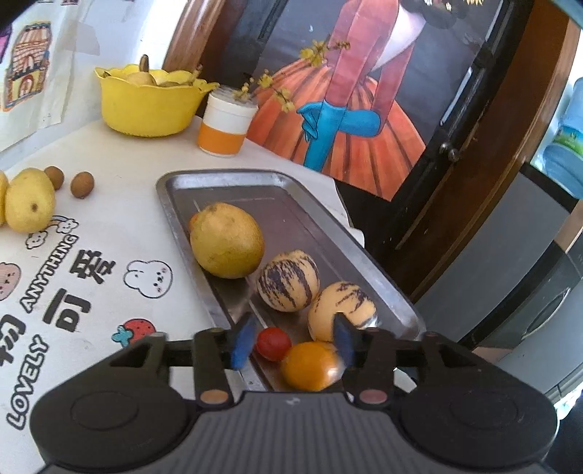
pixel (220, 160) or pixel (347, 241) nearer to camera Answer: Pixel (347, 241).
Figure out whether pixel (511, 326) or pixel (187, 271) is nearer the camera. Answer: Pixel (187, 271).
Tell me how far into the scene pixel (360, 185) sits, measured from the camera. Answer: 855 mm.
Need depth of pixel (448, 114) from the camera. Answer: 696 mm.
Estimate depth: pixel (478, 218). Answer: 651 mm.
